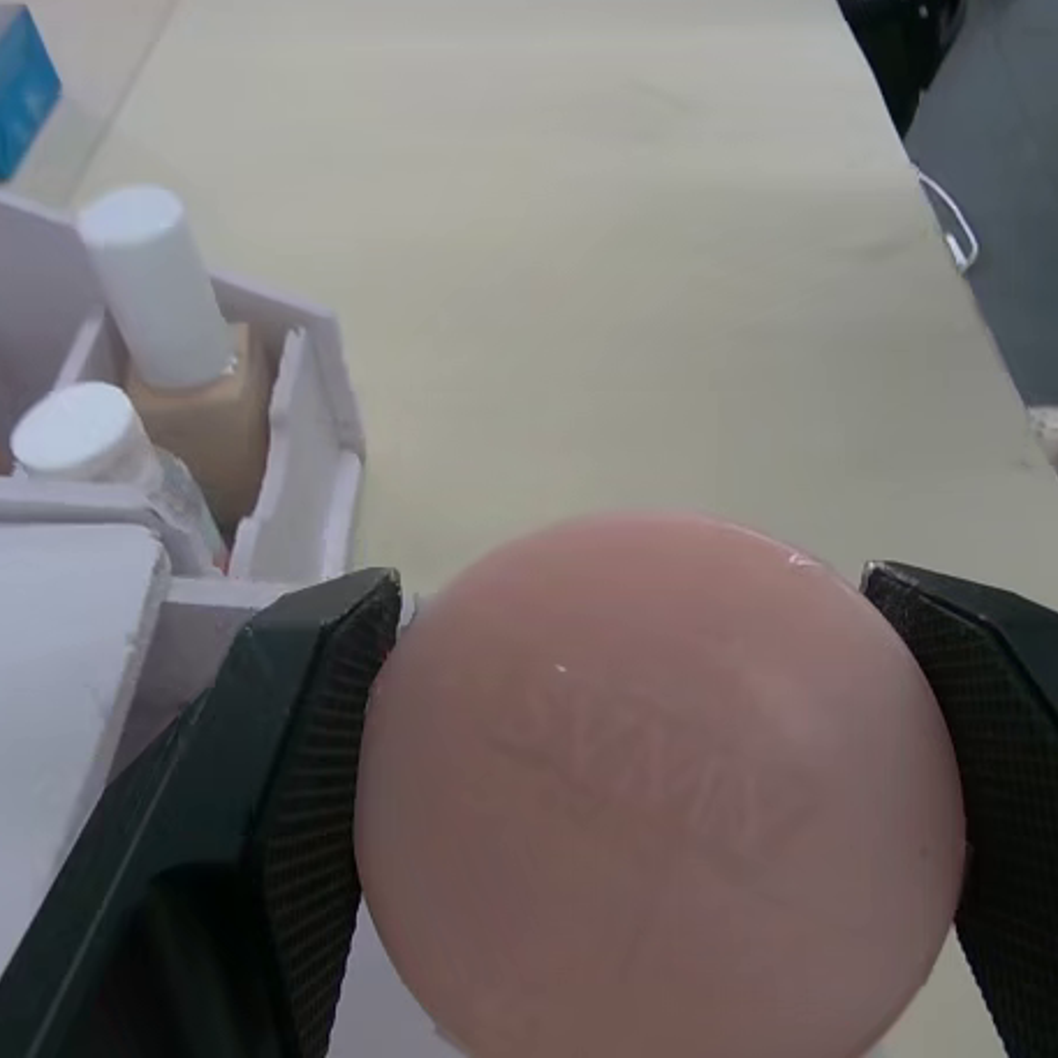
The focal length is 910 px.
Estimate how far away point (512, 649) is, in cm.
7.8
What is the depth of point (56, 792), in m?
0.123
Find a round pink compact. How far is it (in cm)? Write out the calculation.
Location: (665, 820)
Opposite edges: (359, 787), (959, 787)
Apparent size = 959 - 359 = 600 px
True size: about 5.1 cm
Distance = focal length * true size / apparent size = 910 * 5.1 / 600 = 7.7 cm
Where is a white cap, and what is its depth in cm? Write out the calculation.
Location: (135, 230)
Opposite edges: (119, 191), (197, 384)
Apparent size = sqrt((197 - 119)^2 + (384 - 191)^2) = 208 px
True size: about 4.8 cm
Distance = focal length * true size / apparent size = 910 * 4.8 / 208 = 21.0 cm
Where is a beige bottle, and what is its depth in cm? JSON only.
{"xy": [202, 369], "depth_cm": 22.9}
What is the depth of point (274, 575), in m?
0.233
